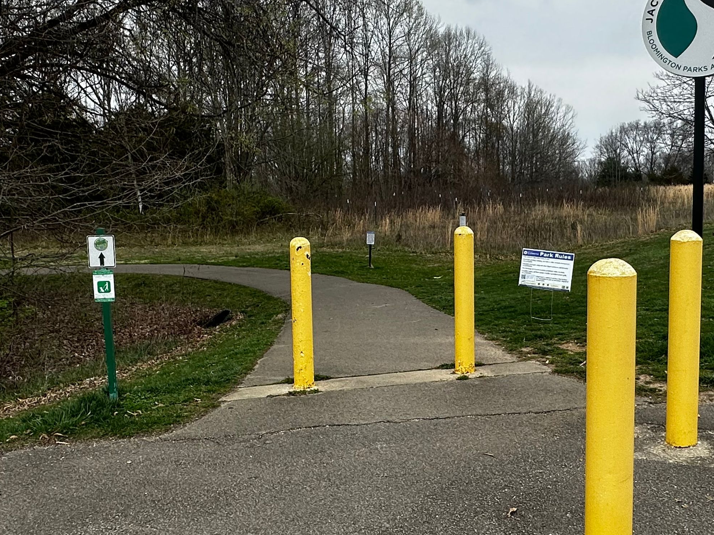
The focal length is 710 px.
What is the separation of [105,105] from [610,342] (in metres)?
9.12

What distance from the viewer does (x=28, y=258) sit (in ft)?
36.4

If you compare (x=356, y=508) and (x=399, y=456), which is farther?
(x=399, y=456)

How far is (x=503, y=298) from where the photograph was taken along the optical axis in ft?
35.2

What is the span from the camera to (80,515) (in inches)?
144

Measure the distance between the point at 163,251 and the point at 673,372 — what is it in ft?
76.8

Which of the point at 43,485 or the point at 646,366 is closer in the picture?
the point at 43,485

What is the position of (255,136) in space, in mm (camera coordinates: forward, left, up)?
(9615, 1331, 1741)

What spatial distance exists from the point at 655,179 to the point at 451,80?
14794 millimetres

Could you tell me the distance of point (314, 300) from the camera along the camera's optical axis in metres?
11.8

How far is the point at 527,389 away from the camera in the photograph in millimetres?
5521

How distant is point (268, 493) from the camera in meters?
3.82

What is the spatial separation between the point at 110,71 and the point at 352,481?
7.71m

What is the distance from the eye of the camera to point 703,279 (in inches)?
431

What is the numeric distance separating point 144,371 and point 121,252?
17.4 meters

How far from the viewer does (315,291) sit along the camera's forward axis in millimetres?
12954

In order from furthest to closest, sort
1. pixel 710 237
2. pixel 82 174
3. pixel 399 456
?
pixel 710 237, pixel 82 174, pixel 399 456

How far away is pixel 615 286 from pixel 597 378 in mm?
329

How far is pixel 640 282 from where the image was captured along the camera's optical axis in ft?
39.3

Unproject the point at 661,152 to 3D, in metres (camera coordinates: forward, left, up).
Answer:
(59.98, -26.24, 9.87)

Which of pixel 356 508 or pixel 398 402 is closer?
pixel 356 508

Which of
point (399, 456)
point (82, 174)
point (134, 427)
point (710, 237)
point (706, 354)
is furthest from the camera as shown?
point (710, 237)

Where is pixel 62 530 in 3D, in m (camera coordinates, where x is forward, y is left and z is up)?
(3.50, 1.40, -1.26)
